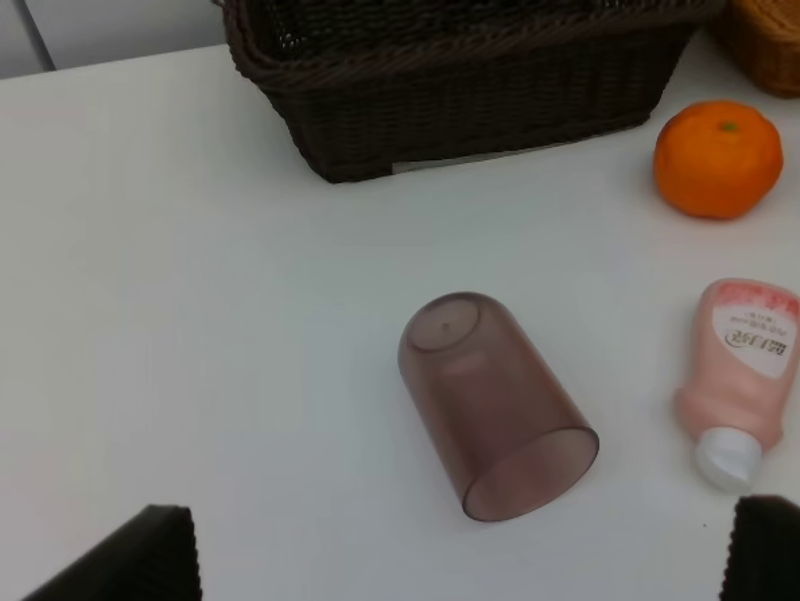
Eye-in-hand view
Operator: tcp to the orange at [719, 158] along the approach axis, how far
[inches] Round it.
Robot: ~13 in
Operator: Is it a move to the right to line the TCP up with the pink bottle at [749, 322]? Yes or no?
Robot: yes
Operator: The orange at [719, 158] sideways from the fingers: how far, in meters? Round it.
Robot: right: 0.15 m
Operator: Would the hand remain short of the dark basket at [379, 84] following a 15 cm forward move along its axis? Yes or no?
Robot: yes
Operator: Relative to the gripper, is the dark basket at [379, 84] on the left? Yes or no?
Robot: yes
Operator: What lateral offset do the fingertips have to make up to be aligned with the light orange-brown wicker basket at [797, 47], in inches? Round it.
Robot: right: 8 in
